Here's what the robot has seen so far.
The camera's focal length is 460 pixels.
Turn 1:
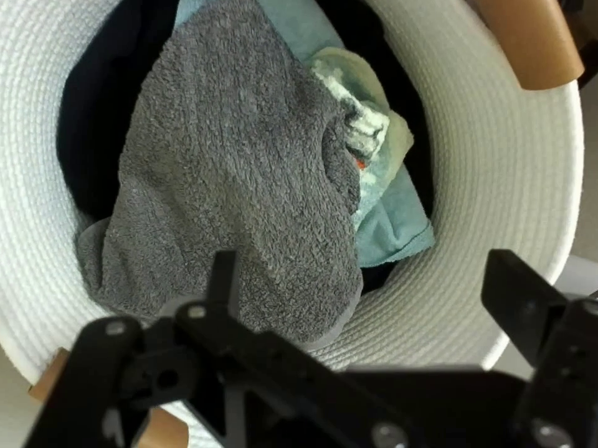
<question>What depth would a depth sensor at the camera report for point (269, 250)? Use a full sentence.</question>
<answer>Point (269, 250) appears at a camera distance of 13.0 inches.</answer>
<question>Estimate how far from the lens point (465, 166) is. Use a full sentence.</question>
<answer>The distance between the lens and point (465, 166) is 16.6 inches.</answer>
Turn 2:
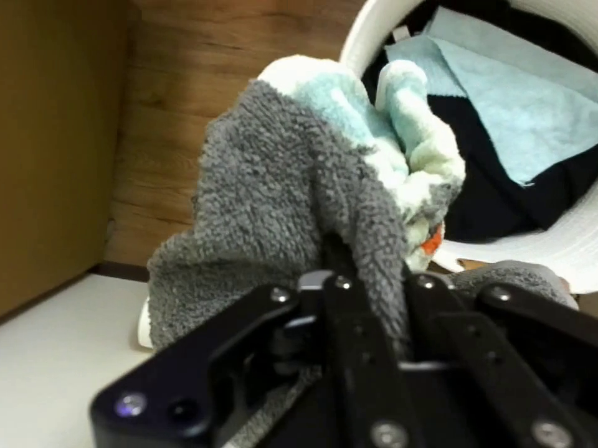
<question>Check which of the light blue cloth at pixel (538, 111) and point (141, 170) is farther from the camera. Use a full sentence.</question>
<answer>Measured from the camera, the farther of the light blue cloth at pixel (538, 111) and point (141, 170) is point (141, 170).</answer>
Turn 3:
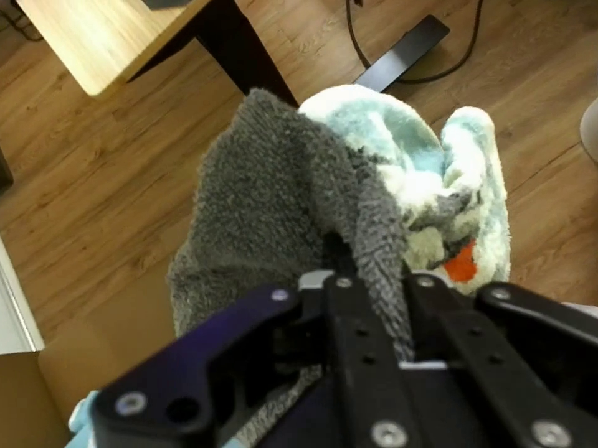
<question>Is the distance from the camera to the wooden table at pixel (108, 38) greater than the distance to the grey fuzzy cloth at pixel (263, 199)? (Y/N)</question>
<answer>Y</answer>
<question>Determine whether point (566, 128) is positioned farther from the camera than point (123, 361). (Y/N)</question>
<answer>Y</answer>
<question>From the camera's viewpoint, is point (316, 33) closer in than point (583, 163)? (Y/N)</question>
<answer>N</answer>
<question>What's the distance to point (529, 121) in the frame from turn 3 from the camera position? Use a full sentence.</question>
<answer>The distance between the lens and point (529, 121) in the frame from turn 3 is 47.5 inches.</answer>
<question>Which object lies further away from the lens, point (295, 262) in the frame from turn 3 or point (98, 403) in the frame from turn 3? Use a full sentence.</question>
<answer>Between point (295, 262) in the frame from turn 3 and point (98, 403) in the frame from turn 3, the more distant from the lens is point (295, 262) in the frame from turn 3.</answer>
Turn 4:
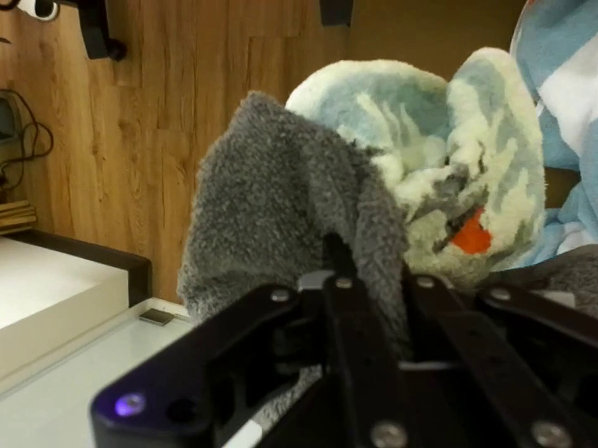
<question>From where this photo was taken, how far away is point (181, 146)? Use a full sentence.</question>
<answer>The depth of point (181, 146) is 56.6 inches.</answer>
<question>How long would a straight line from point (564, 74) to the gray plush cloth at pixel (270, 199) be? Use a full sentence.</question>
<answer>Taking depth into account, point (564, 74) and the gray plush cloth at pixel (270, 199) are 19.7 inches apart.</answer>
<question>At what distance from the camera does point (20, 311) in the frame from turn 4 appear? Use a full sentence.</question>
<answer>The distance between the lens and point (20, 311) in the frame from turn 4 is 47.1 inches.</answer>
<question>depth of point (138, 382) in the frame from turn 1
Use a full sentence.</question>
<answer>The camera is separated from point (138, 382) in the frame from turn 1 by 4.3 inches.</answer>
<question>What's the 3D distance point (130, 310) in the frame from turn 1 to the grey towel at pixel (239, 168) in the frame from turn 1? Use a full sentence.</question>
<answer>Going straight from point (130, 310) in the frame from turn 1 to the grey towel at pixel (239, 168) in the frame from turn 1 covers 6.2 inches.</answer>
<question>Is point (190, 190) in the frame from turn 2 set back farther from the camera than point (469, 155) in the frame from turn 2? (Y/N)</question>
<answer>Y</answer>
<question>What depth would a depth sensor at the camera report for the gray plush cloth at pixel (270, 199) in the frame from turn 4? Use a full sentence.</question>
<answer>The range from the camera to the gray plush cloth at pixel (270, 199) in the frame from turn 4 is 6.1 inches.</answer>
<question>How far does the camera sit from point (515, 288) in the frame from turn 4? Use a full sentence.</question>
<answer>The depth of point (515, 288) in the frame from turn 4 is 5.0 inches.</answer>
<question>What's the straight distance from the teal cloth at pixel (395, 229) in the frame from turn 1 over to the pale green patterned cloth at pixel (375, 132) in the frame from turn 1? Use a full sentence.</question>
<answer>A straight line from the teal cloth at pixel (395, 229) in the frame from turn 1 to the pale green patterned cloth at pixel (375, 132) in the frame from turn 1 would be 4.9 inches long.</answer>
